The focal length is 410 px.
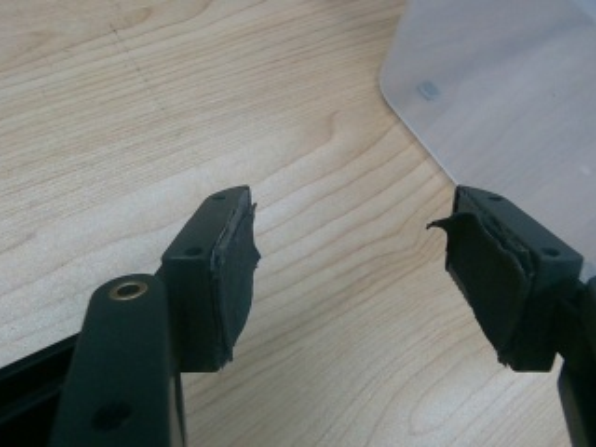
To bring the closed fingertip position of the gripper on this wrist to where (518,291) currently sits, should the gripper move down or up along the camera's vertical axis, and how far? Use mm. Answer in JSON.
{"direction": "down", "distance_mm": 18}

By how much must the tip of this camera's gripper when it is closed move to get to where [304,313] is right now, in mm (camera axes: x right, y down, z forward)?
(-9, 38, 45)

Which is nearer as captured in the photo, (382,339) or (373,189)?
(382,339)

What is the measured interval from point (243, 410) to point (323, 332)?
3.8cm

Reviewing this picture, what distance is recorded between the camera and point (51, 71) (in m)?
0.18

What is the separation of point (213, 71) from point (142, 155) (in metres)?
0.06

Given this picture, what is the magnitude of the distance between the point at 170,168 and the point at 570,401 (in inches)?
6.06

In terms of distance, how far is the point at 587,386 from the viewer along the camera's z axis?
0.214 feet

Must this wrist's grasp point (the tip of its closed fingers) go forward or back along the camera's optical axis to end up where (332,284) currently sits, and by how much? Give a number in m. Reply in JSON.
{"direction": "forward", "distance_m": 0.052}

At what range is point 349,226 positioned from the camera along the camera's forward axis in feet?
0.56

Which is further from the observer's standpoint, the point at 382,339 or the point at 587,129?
the point at 382,339

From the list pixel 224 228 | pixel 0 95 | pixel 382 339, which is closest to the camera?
pixel 224 228

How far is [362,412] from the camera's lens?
14.0 cm

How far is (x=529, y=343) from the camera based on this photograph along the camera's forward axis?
7.7 centimetres

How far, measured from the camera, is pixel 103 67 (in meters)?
0.19

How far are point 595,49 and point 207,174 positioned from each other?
0.464 feet

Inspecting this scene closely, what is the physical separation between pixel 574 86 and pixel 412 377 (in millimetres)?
113

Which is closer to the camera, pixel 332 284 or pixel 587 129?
pixel 587 129

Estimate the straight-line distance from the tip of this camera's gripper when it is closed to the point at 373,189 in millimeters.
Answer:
78

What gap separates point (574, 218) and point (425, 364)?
0.256ft

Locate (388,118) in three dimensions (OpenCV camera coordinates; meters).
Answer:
(0.046, -0.053, 0.201)

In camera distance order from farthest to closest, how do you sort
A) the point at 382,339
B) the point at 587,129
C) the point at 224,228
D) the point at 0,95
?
the point at 0,95
the point at 382,339
the point at 587,129
the point at 224,228

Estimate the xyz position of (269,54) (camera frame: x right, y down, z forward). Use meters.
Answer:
(-0.014, -0.086, 0.208)

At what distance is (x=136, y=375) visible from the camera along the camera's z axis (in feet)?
0.18

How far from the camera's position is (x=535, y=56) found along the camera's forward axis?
0.13 m

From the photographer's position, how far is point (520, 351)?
7.8cm

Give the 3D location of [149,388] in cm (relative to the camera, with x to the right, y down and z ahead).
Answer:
(-1.9, 2.1, 5.3)
